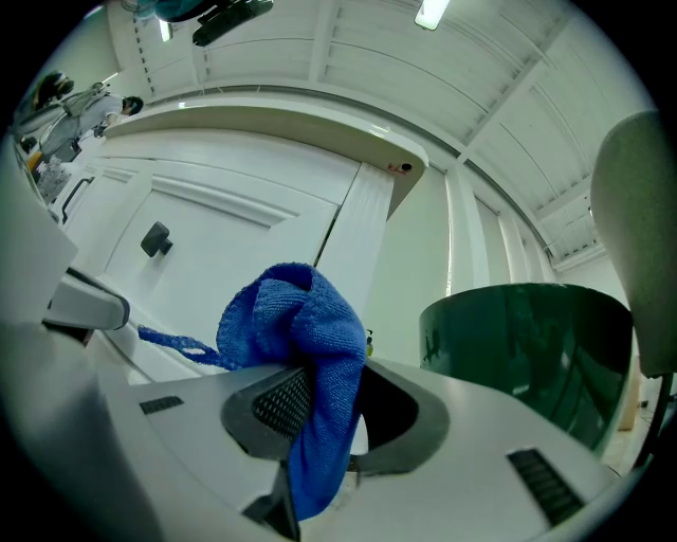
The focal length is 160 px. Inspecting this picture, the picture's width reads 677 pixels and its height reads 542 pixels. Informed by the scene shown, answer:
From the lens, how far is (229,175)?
0.14 metres

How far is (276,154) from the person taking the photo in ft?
0.56

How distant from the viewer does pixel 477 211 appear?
1281 mm

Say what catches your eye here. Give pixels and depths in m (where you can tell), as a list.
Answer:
- dark green bin (529, 340)
- cloth (308, 350): 0.077 m

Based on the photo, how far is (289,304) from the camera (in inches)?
3.09

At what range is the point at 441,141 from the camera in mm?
1389

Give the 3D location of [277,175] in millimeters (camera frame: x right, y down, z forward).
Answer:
(-71, -116, 158)

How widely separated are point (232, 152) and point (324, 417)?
0.29 meters

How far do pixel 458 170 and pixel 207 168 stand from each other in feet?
7.91

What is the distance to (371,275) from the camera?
143 mm

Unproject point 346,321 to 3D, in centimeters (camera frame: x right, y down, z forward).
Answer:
(0.4, 2.4, 8.4)

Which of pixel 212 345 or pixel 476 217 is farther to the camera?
pixel 476 217

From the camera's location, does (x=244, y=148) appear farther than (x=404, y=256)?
No

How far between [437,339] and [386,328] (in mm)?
490

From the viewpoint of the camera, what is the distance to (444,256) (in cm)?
119.5

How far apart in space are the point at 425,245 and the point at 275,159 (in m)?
1.27

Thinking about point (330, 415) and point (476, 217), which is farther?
point (476, 217)

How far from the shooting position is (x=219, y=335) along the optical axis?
84 mm
